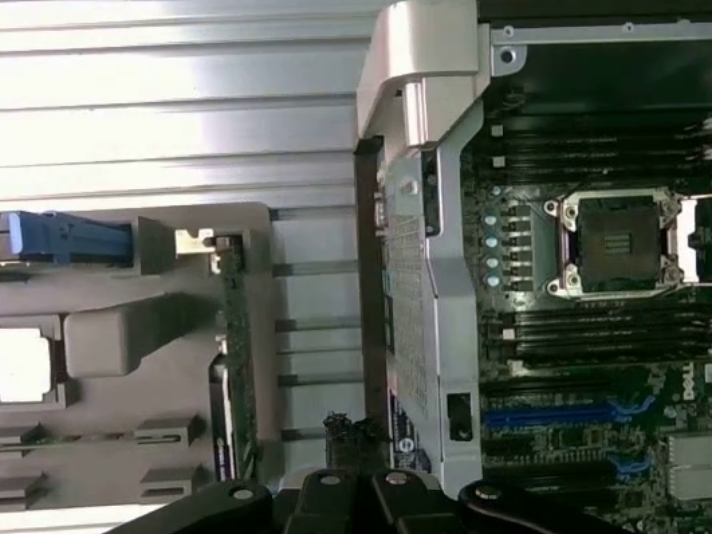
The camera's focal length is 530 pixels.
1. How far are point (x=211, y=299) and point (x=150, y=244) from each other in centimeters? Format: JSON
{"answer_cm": 6}
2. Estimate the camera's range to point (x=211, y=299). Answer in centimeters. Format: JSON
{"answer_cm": 37}
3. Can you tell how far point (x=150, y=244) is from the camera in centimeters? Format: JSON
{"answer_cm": 34}
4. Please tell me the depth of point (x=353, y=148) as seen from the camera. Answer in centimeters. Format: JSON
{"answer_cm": 38}
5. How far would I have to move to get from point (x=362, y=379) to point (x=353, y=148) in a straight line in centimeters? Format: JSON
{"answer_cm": 17}
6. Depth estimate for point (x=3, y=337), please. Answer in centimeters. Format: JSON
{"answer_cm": 34}
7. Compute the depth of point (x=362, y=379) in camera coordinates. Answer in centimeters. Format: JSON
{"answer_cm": 38}
